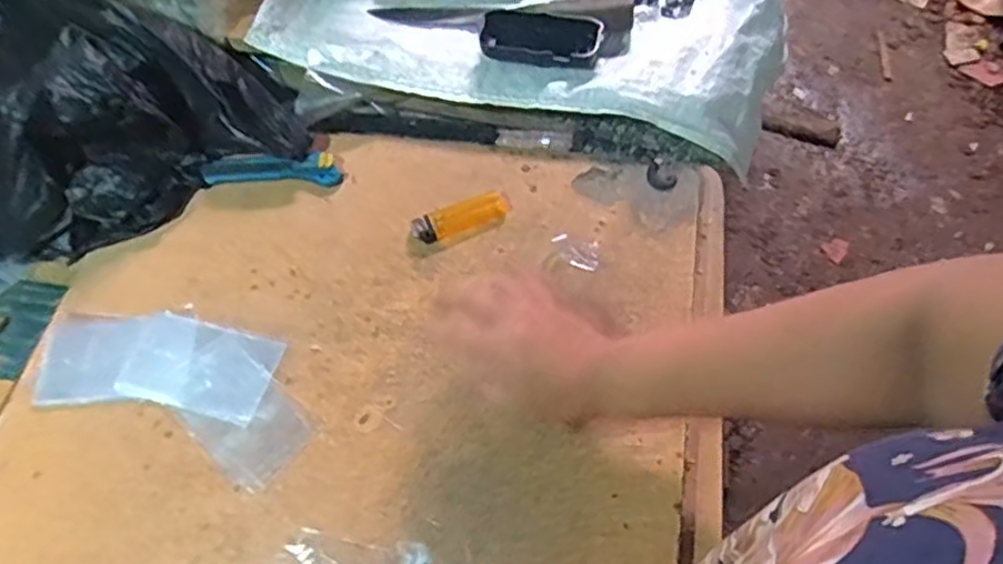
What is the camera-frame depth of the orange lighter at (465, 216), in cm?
61.4
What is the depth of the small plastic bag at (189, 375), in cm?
55.8
